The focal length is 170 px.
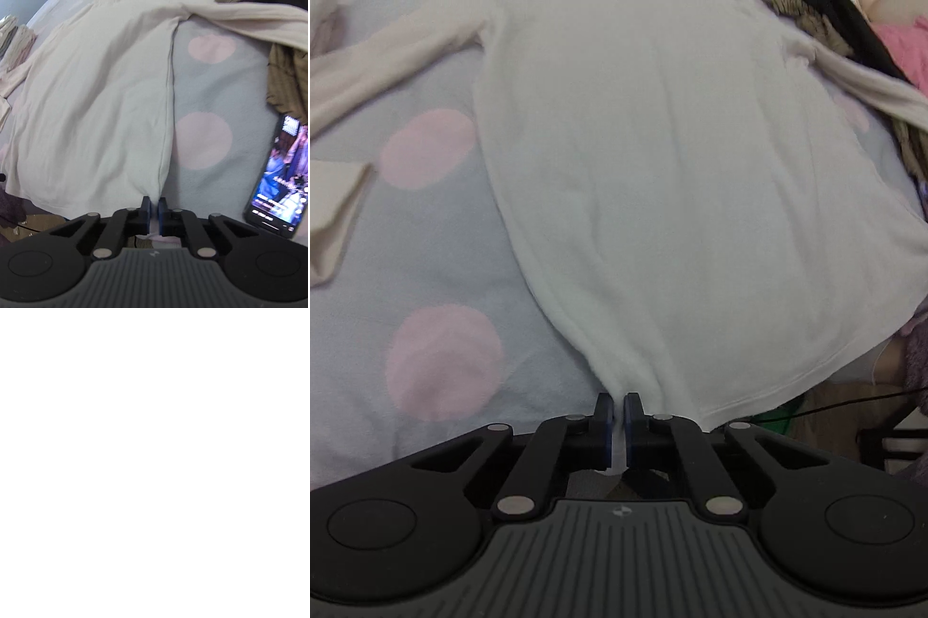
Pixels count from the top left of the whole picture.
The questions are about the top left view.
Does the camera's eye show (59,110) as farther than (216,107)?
Yes

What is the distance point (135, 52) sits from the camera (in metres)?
0.254

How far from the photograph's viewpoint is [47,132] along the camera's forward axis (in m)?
0.273

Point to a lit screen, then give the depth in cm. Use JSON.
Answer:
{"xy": [288, 175], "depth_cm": 14.5}

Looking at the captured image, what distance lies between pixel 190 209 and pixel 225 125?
0.100m

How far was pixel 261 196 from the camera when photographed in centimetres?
15.2

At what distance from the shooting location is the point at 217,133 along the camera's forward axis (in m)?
0.187

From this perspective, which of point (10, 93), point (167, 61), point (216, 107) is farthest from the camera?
point (10, 93)

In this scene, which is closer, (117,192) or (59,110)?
(117,192)

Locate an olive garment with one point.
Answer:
(300, 87)

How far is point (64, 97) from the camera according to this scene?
0.281 m

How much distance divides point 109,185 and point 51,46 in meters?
0.472

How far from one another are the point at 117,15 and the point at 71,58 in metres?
0.148

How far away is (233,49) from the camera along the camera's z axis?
20.2cm

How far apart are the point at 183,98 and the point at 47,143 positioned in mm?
230

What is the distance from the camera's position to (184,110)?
0.203 metres

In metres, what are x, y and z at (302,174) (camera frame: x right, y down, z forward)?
(0.158, 0.020, 0.139)

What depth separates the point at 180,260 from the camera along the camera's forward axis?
0.051 m

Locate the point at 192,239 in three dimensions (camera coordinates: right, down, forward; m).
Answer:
(0.016, 0.034, 0.065)
